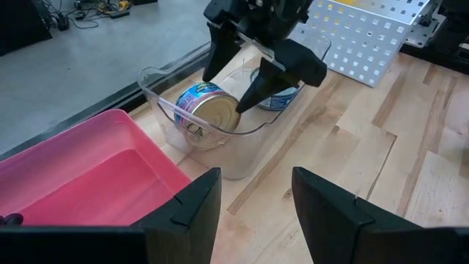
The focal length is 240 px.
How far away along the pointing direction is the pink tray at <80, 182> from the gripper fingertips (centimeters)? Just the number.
16
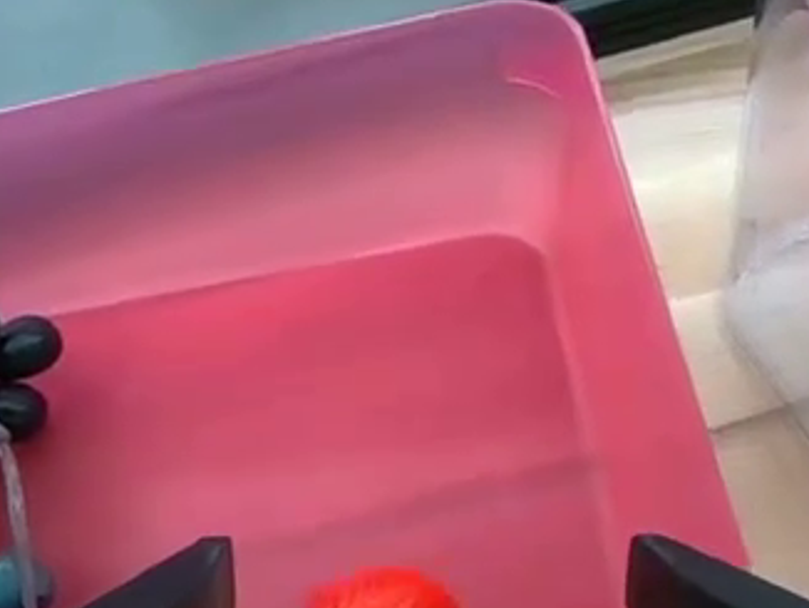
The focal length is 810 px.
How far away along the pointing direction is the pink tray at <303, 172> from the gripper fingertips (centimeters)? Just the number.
13
